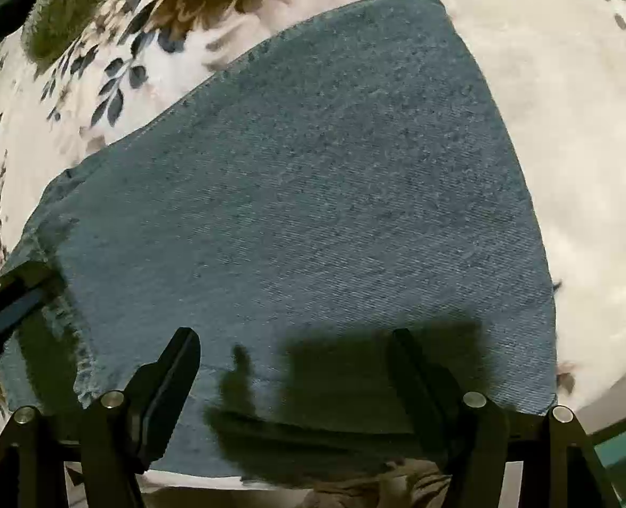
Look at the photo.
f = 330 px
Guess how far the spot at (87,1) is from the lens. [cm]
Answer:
~22.5 cm.
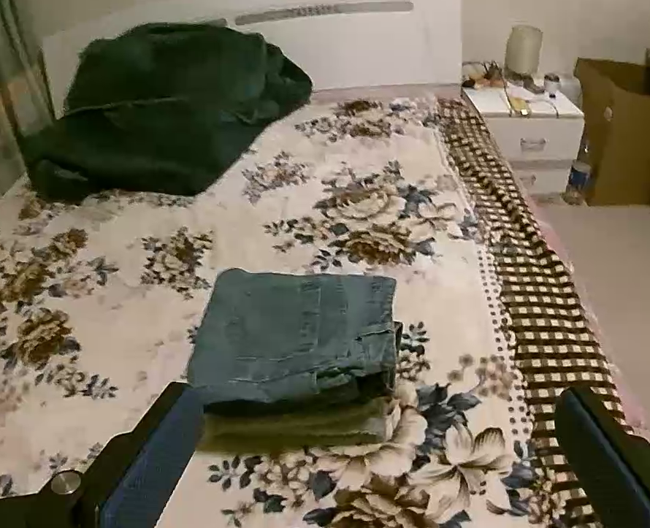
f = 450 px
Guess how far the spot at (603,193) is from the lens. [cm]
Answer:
~182.1 cm.
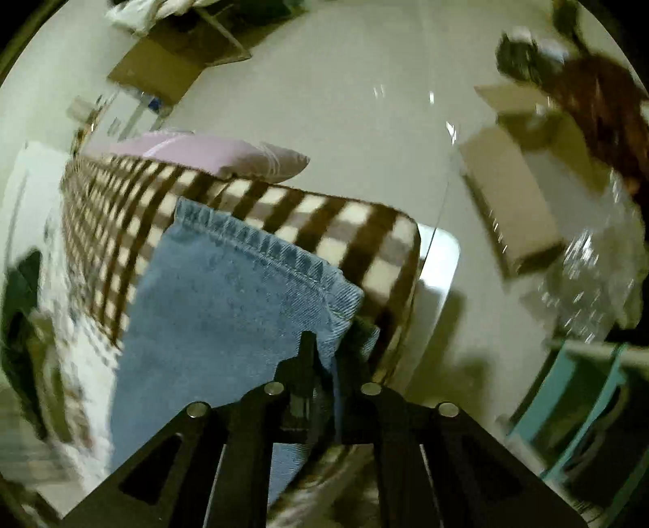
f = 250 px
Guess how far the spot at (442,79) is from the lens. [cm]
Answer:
~57.4 cm.
